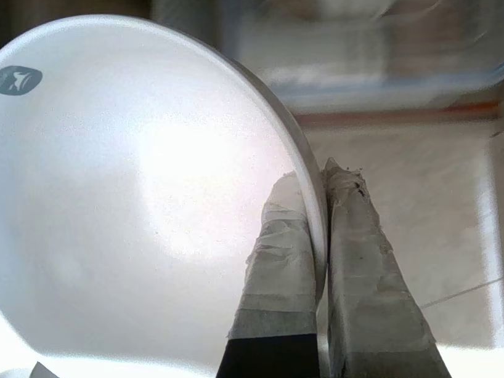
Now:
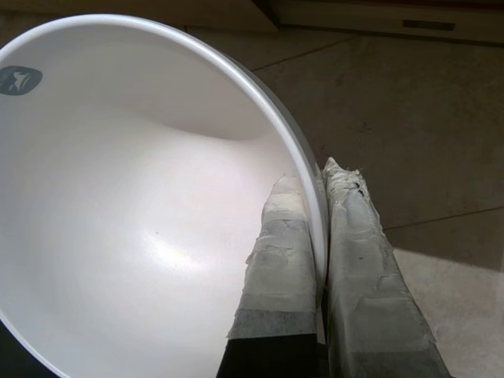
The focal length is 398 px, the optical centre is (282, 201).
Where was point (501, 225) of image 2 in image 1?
[484, 302]
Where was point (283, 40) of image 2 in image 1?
hidden
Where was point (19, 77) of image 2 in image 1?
on the gripper
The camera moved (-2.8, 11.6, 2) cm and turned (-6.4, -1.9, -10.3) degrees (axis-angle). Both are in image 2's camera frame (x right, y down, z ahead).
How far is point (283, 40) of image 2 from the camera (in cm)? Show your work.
Match in image 1: hidden, so can't triangulate
Depth by eye ~ 71.3 cm
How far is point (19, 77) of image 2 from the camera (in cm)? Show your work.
Match in image 1: it moves with the camera, so can't triangulate
Depth by eye ~ 11.3 cm
